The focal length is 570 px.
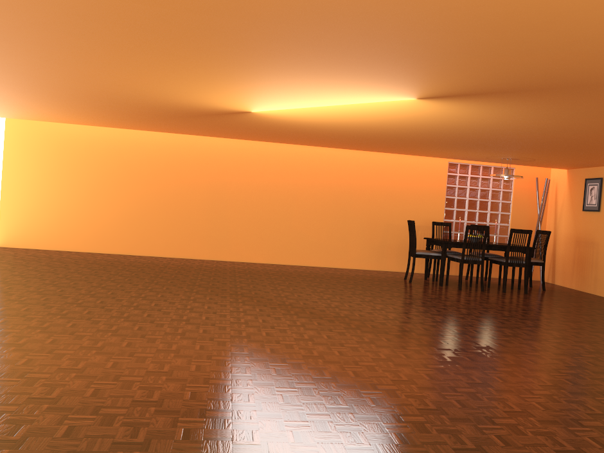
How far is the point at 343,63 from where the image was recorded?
326cm

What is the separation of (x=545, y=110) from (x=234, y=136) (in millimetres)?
4243

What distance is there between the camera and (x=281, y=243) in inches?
328

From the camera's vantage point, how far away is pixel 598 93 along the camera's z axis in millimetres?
3482

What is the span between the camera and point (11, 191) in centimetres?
781

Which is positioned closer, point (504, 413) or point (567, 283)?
point (504, 413)

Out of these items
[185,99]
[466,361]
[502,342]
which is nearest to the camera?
[466,361]

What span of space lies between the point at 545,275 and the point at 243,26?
7.48 meters

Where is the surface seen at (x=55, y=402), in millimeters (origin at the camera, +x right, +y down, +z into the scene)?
(-1014, 725, 2363)

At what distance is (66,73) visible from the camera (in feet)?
13.7

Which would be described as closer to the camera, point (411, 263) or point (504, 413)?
point (504, 413)

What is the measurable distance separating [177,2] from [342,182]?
6.06 meters

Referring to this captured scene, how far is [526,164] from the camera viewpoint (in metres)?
8.14

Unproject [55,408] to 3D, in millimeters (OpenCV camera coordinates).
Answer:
(-988, 729, 2302)

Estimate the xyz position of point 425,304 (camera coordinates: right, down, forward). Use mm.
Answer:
(1231, 773, 5672)

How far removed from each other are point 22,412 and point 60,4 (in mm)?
1768

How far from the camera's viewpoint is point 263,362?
319cm

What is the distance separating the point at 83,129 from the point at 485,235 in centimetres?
555

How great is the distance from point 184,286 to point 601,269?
543 cm

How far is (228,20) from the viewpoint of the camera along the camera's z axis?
2634 millimetres

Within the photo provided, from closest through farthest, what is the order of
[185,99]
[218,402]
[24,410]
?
[24,410], [218,402], [185,99]

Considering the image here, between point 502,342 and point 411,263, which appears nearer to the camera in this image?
point 502,342

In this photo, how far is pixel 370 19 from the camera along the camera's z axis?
8.07ft
